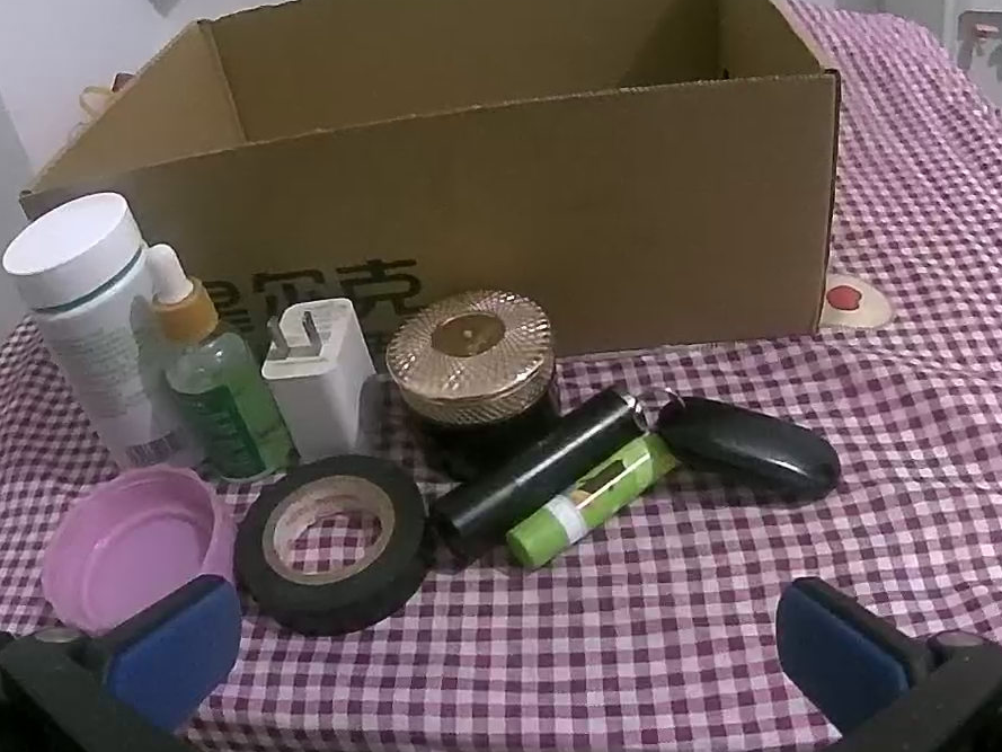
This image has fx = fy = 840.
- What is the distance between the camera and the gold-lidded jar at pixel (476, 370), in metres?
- 0.275 m, roughly.
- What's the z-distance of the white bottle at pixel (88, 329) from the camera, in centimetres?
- The depth is 27.2 cm.
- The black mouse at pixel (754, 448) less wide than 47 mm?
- yes
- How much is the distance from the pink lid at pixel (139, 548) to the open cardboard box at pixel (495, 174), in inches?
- I get 7.6 in.
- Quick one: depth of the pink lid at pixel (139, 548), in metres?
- Approximately 0.298 m.
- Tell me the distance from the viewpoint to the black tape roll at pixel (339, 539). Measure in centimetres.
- Somewhere near 28.7 cm.
